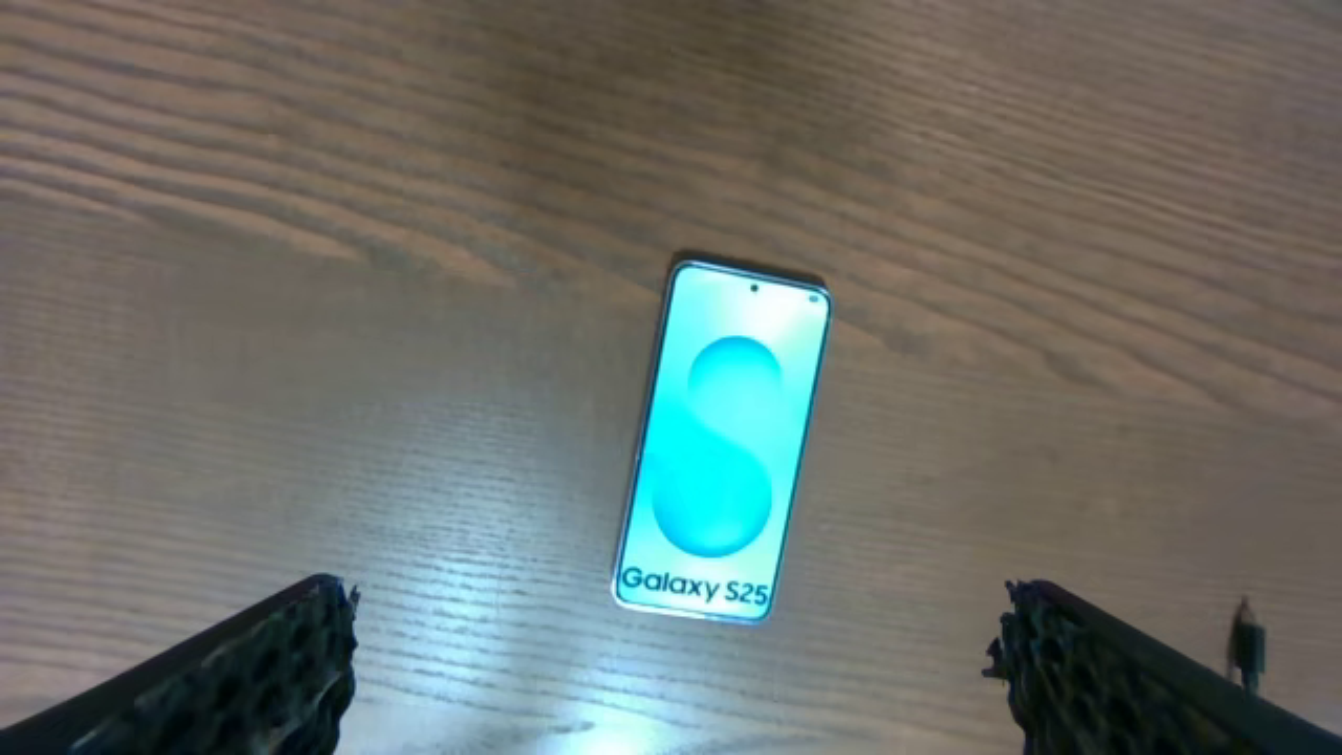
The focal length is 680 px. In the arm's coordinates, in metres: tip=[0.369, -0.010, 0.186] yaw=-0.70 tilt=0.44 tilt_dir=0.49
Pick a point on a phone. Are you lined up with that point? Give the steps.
Phone: at (743, 332)
Where the gripper would land: (592, 437)
Offset right in the image ≈ 0.061 m
Offset up in the image ≈ 0.044 m
Image right, in the arm's axes = (cos(yaw), sin(yaw)) = (cos(-0.70), sin(-0.70)) = (0.765, -0.644)
Image up, in the arm's axes = (-sin(yaw), cos(yaw)) = (0.644, 0.765)
Move = offset right × image right + offset up × image up = 0.061 × (0.765, -0.644) + 0.044 × (0.644, 0.765) = (0.075, -0.006) m
Goal = tip + move = (0.369, -0.010) + (0.075, -0.006) = (0.444, -0.016) m
Length of the move = √(0.075² + (-0.006)²) = 0.075 m
Lined up (within 0.02 m)? 0.075 ≥ 0.02, so no
